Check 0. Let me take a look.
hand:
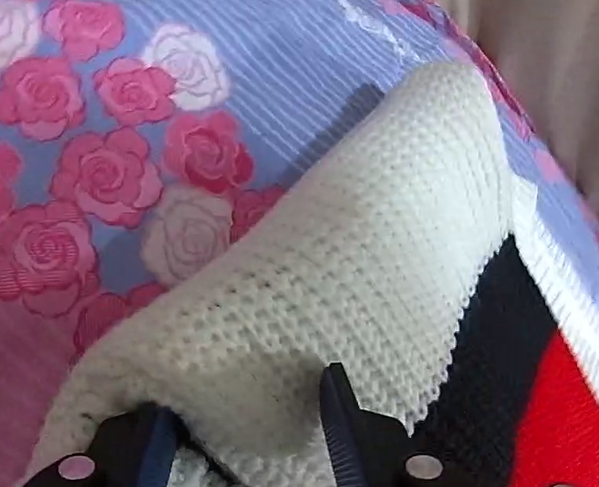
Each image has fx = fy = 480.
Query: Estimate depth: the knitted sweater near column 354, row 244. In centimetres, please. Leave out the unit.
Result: 13.8
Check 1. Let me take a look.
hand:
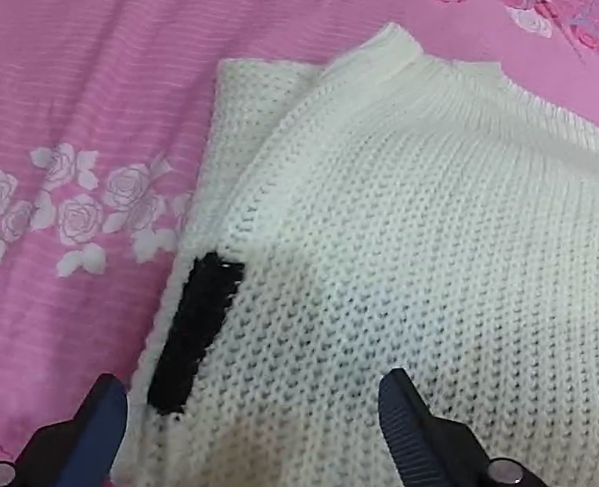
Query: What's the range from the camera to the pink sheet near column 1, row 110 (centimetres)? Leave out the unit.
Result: 20.9
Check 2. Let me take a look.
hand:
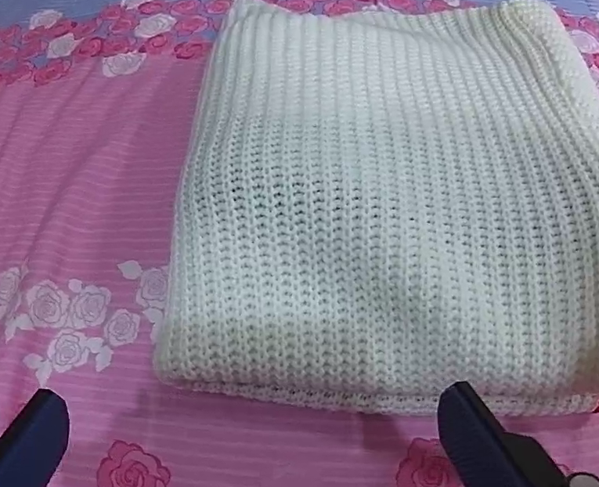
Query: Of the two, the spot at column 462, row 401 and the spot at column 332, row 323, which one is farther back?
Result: spot at column 332, row 323
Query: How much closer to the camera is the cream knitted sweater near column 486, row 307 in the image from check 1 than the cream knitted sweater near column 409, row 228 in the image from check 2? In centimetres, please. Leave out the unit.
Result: 3.2
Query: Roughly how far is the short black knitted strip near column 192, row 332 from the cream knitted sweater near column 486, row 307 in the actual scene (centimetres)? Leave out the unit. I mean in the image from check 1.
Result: 9.7
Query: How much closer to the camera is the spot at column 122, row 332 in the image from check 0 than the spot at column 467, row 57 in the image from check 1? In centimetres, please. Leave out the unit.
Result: 15.8
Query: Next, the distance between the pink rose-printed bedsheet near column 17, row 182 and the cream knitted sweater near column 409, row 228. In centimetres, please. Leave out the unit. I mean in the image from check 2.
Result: 25.6
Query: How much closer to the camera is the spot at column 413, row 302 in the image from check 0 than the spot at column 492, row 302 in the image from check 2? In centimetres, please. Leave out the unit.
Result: 2.8
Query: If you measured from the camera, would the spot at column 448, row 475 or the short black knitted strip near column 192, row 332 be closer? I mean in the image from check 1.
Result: spot at column 448, row 475
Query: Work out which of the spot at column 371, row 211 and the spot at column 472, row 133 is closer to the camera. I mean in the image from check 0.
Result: spot at column 371, row 211
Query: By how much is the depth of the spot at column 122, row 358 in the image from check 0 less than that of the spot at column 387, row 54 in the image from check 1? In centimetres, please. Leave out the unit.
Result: 13.0
